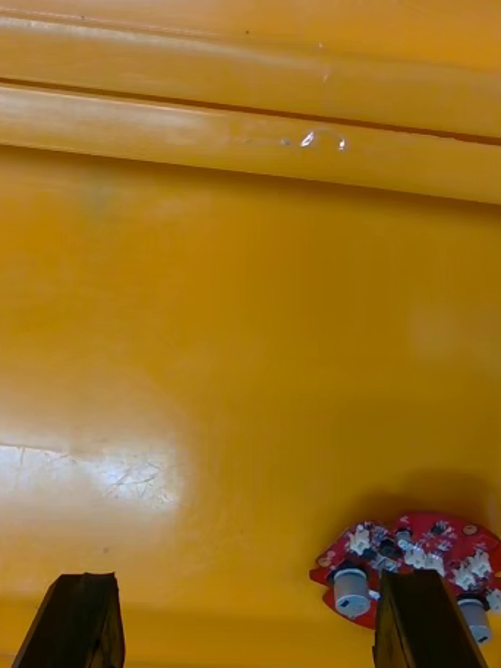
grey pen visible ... 0
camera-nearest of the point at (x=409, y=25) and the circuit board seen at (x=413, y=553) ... the point at (x=409, y=25)
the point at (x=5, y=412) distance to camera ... 25.3 cm
